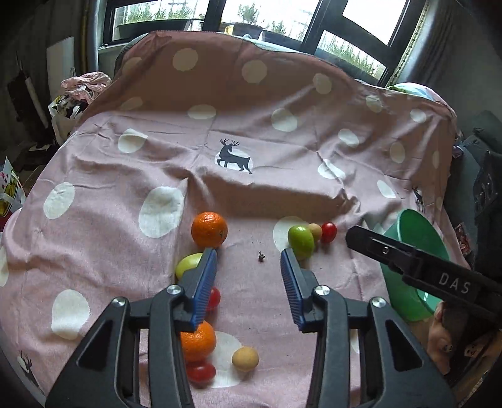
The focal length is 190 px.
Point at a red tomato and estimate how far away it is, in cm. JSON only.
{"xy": [328, 232], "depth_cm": 25.9}
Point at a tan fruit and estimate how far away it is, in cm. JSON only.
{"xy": [245, 358], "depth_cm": 13.7}
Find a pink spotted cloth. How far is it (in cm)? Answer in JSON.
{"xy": [125, 220], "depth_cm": 20.0}
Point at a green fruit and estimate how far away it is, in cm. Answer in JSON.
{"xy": [300, 242], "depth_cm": 23.3}
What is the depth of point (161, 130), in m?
0.33
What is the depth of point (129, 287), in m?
0.15
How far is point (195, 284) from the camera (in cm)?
8.3
